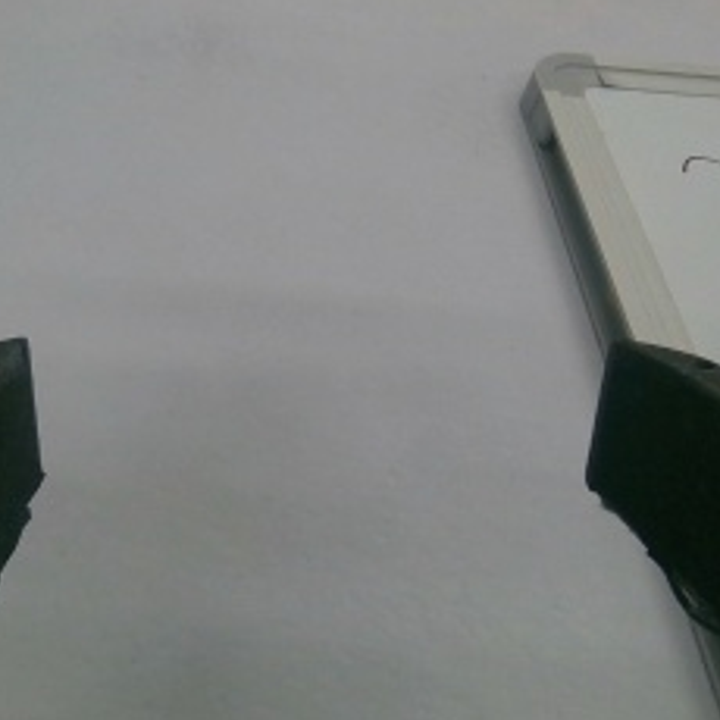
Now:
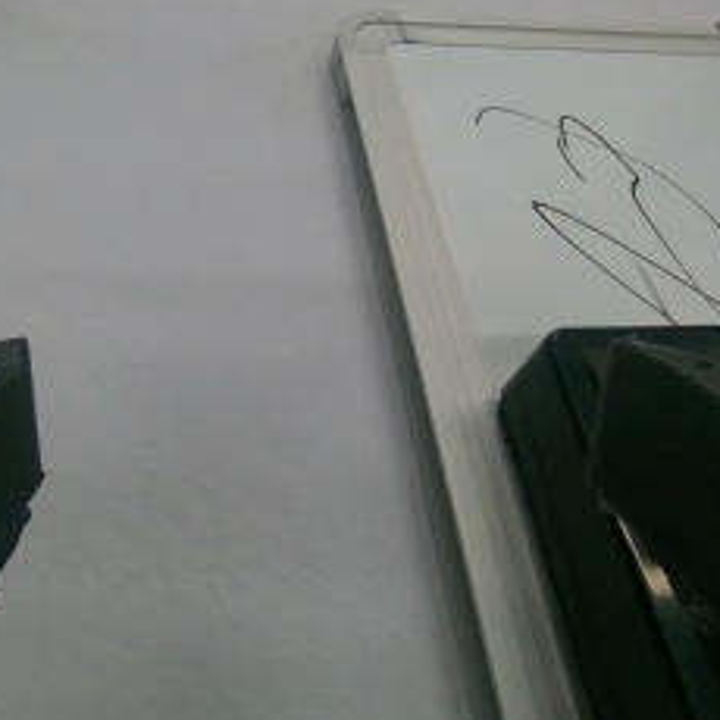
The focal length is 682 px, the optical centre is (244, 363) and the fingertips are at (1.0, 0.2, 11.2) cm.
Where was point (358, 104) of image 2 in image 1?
[564, 143]
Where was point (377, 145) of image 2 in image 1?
[587, 185]
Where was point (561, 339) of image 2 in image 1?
out of view
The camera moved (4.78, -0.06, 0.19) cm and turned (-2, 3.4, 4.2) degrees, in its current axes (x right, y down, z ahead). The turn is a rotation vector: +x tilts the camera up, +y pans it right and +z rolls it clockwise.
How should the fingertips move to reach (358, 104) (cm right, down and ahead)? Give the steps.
In image 1: (564, 143)
Lens distortion: small
Without the rotation = (564, 143) rotated by (2, -3.4, -4.2) degrees = (502, 101)
Disparity in x = 502 − 358 = 144 px
Pixels from centre = 502 − 244 = 258 px
Depth = (focal length × move right − pixels from centre × move ahead) ÷ disparity = (682 × 4.78 − 258 × 0.19) ÷ 144 = (3259.96 − 49.02) ÷ 144 = 3210.94 ÷ 144 = 22.3 cm
Right of the camera = (x − centre x) × depth ÷ focal length = (358 − 244) × 22.3 ÷ 682 = 3.7 cm
Down from the camera = (y − centre y) × depth ÷ focal length = (104 − 363) × 22.3 ÷ 682 = -8.5 cm
Offset = (right, down, depth) − fingertips = (3.7, -8.5, 22.3) − (1.0, 0.2, 11.2) = (2.7, -8.7, 11.1) cm
Would closing now pinch that exact spot? no
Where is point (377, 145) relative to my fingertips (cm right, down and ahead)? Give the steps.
In image 1: (587, 185)
Lens distortion: small
Without the rotation = (587, 185) rotated by (2, -3.4, -4.2) degrees = (527, 142)
Disparity in x = 527 − 377 = 150 px
Pixels from centre = 527 − 244 = 283 px
Depth = (focal length × move right − pixels from centre × move ahead) ÷ disparity = (682 × 4.78 − 283 × 0.19) ÷ 150 = (3259.96 − 53.77) ÷ 150 = 3206.19 ÷ 150 = 21.4 cm
Right of the camera = (x − centre x) × depth ÷ focal length = (377 − 244) × 21.4 ÷ 682 = 4.2 cm
Down from the camera = (y − centre y) × depth ÷ focal length = (145 − 363) × 21.4 ÷ 682 = -6.8 cm
Offset = (right, down, depth) − fingertips = (4.2, -6.8, 21.4) − (1.0, 0.2, 11.2) = (3.2, -7.0, 10.2) cm
Would closing now pinch that exact spot? no
